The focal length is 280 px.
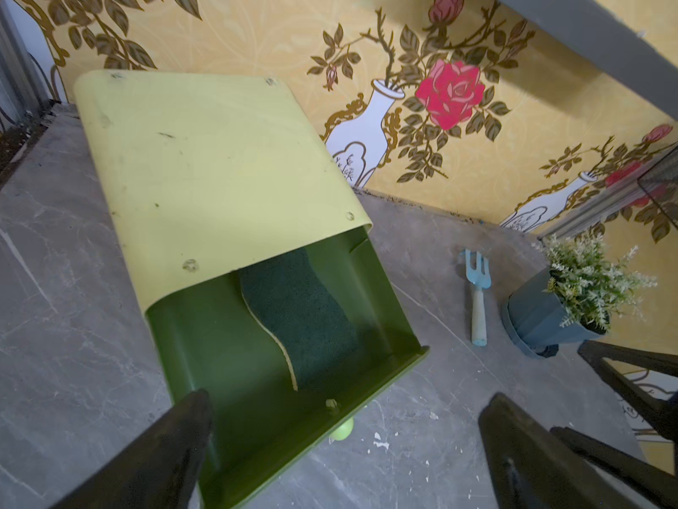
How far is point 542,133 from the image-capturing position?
0.567 metres

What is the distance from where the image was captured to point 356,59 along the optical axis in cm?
44.0

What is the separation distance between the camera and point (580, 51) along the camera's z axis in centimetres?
29.5

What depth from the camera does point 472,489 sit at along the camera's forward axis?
0.409 meters

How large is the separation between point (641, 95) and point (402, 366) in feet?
1.393

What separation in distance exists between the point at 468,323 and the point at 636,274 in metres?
0.257

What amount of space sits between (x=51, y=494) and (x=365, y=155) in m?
0.603

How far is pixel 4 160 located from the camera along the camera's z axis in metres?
0.412

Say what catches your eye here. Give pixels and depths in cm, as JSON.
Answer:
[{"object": "pale cabinet", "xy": [214, 168], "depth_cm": 22.1}, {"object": "sponge", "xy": [296, 317], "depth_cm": 24.8}]

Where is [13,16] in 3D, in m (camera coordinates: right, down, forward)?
(-0.439, -0.300, 0.375)

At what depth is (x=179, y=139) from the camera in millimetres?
221

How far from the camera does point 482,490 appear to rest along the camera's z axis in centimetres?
41.4

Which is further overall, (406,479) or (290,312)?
(406,479)

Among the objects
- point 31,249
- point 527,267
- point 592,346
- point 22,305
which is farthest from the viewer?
point 527,267

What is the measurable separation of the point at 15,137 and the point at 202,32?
331mm

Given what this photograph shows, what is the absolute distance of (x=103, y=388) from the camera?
0.312m

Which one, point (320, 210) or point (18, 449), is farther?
point (18, 449)

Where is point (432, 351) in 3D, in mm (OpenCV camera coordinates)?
(162, 156, 495)
